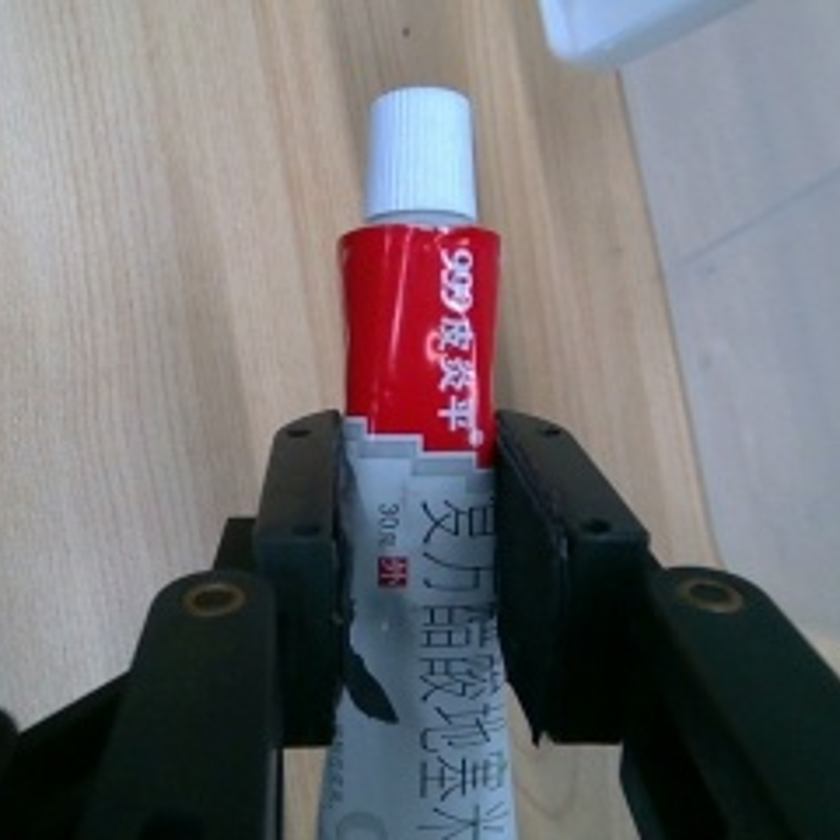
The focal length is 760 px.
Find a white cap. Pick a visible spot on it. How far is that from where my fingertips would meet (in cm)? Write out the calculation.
Where the fingertips would meet: pixel (415, 464), depth ≈ 11.2 cm
White cap: pixel (421, 155), depth ≈ 8.7 cm
Forward = object depth − fingertip depth = 8.7 − 11.2 = -2.5 cm
Right of the fingertips ≈ -0.1 cm
Down from the fingertips ≈ -3.7 cm
Straight-line distance = √(forward² + right² + down²) = √((-2.5)² + (-0.1)² + (-3.7)²) = 4.5 cm
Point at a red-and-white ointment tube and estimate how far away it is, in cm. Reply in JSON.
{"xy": [421, 754], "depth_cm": 8.6}
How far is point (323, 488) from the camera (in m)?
0.08
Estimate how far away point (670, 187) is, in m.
0.19
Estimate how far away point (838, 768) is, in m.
0.05
